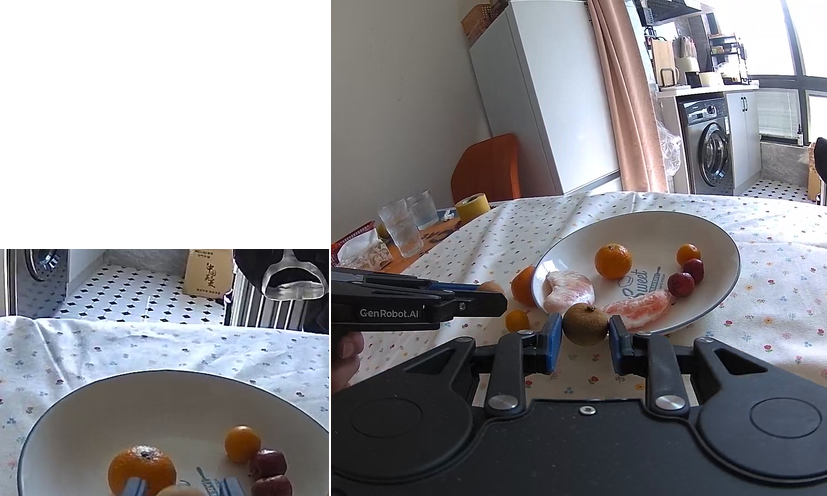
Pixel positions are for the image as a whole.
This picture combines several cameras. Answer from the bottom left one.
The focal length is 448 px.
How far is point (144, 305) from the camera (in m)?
2.316
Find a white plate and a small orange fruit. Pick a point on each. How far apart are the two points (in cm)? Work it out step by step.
White plate: pixel (93, 414), depth ≈ 29.6 cm
Small orange fruit: pixel (242, 441), depth ≈ 30.1 cm
Gap in the image plane ≈ 10.2 cm
Depth gap = 30.1 − 29.6 = 0.5 cm
Total distance = √(gap in the image plane² + depth gap²) = √(10.2² + 0.5²) = 10.2 cm
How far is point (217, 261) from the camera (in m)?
2.403
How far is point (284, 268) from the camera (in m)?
1.156
